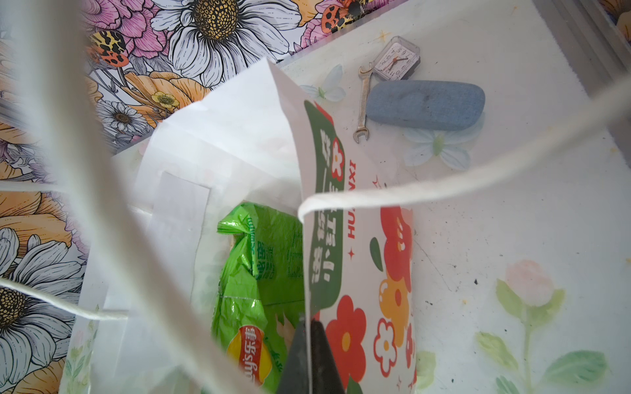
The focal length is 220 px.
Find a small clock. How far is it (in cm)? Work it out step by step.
Pixel: (397, 60)
Edges: (382, 50), (413, 71)
Size in the image = sqrt((413 - 382)^2 + (71 - 50)^2) = 37 px
Actual size: about 6.4 cm
Depth = focal length * actual size / size in the image = 220 * 6.4 / 37 = 38.1 cm
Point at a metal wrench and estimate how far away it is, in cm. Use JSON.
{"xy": [364, 74], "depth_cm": 40.8}
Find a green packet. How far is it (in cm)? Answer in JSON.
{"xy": [246, 300], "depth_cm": 19.8}
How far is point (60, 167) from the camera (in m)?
0.094
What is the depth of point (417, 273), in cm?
29.7
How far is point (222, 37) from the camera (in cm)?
48.3
